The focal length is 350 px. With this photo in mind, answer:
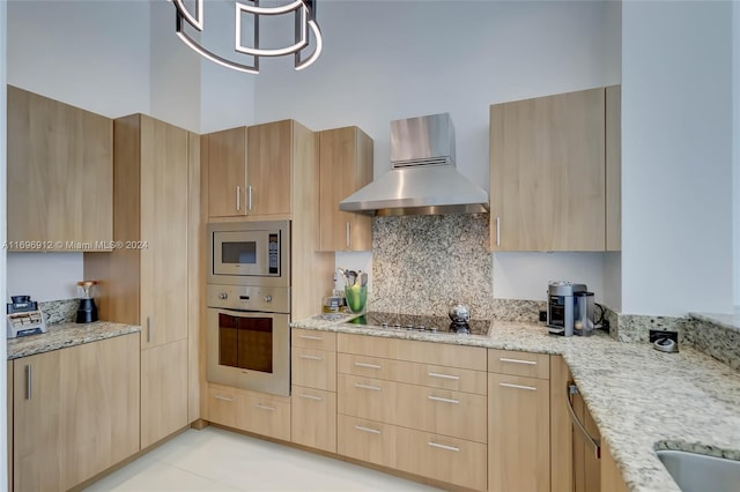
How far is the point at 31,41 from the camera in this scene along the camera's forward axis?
2334 millimetres

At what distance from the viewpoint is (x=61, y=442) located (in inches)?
74.7

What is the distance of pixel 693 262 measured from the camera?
179 centimetres

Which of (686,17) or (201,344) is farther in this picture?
(201,344)

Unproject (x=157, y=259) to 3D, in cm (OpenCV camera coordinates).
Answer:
(-145, 9, 242)

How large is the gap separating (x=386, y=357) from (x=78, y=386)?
1744 mm

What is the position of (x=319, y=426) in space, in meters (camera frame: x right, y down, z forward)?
(-0.33, 1.18, 2.32)

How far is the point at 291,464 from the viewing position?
7.59 feet

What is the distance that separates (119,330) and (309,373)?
1207mm

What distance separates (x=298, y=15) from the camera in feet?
5.65

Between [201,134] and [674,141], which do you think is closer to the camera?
[674,141]

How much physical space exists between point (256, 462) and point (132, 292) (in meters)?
1.38

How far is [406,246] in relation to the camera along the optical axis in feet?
8.99

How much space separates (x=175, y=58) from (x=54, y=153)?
136 centimetres

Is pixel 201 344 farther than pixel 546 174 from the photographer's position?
Yes

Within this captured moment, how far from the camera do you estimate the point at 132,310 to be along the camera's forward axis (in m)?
2.34

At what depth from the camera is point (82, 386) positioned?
2.00 metres

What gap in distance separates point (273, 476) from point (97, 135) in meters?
2.45

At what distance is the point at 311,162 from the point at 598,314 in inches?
86.6

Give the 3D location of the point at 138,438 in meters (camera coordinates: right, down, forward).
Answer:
(-1.48, 1.23, 2.27)

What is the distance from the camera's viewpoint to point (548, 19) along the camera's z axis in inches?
94.2
